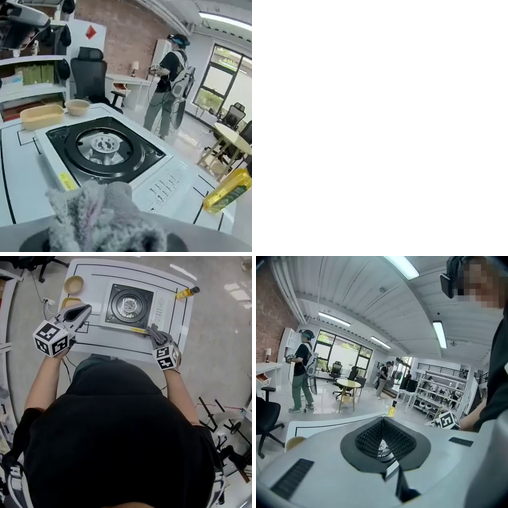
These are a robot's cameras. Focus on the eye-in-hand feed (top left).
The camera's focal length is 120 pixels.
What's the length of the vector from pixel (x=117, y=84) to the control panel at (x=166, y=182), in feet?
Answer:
about 8.4 ft
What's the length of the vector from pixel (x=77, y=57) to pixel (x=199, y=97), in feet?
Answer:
about 14.1 ft
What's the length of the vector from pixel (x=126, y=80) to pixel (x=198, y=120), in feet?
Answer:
about 10.1 ft
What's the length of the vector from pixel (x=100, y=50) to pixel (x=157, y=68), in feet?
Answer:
about 2.6 ft
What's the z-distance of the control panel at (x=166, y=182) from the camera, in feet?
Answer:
about 0.7 ft
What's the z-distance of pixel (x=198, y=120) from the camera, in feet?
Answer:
about 13.5 ft
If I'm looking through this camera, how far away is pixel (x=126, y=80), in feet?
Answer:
about 8.4 ft
